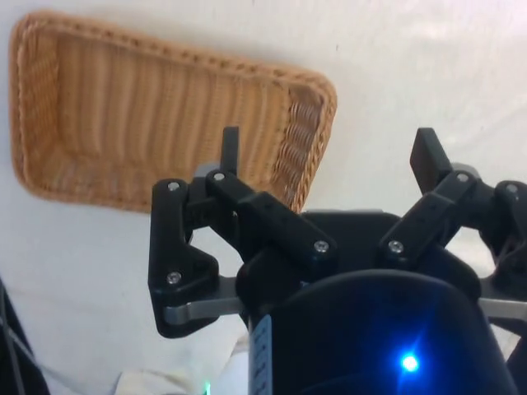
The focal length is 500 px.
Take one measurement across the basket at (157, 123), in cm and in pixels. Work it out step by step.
Real size ~ 29.8 cm
Edges: (9, 97), (321, 158)
Size in the image = sqrt((321 - 9)**2 + (158 - 97)**2) = 318 px
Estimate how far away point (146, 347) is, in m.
0.794
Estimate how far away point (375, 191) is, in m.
0.631
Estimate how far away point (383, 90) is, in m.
0.542
